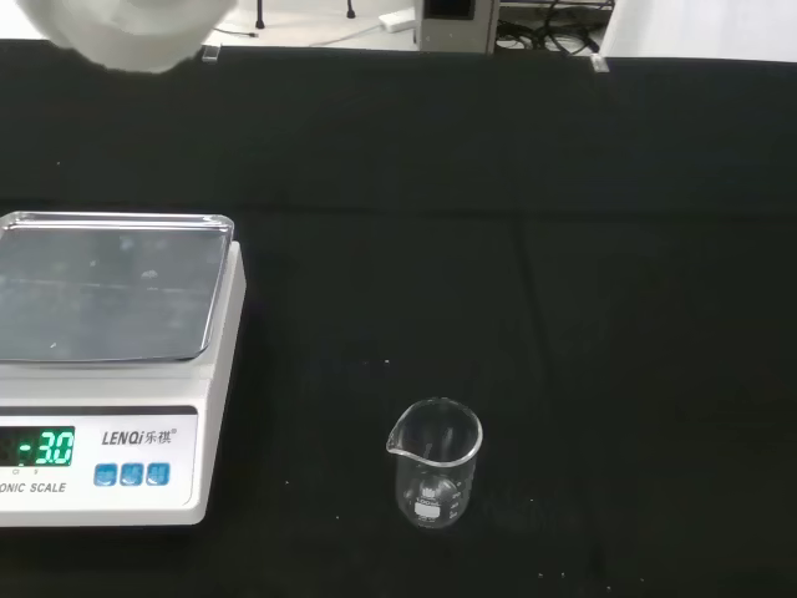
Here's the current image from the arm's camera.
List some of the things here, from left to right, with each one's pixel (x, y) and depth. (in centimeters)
1. white electronic scale: [118, 332], 51.9 cm
2. white power strip: [399, 21], 259.2 cm
3. glass beaker: [436, 442], 50.7 cm
4. gray metal box: [442, 25], 221.9 cm

